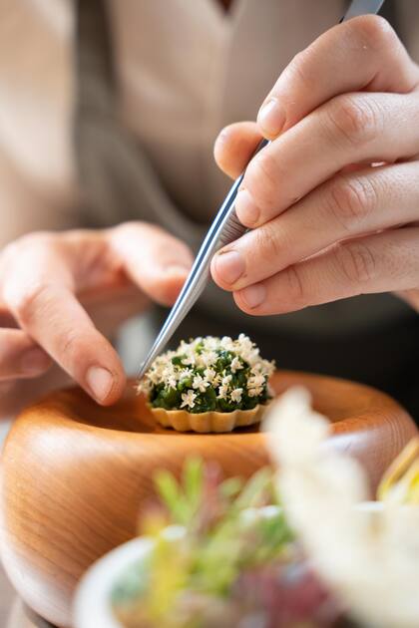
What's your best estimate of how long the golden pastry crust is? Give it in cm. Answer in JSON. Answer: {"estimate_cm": 3.5}
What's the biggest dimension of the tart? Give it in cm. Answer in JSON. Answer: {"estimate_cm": 4.5}
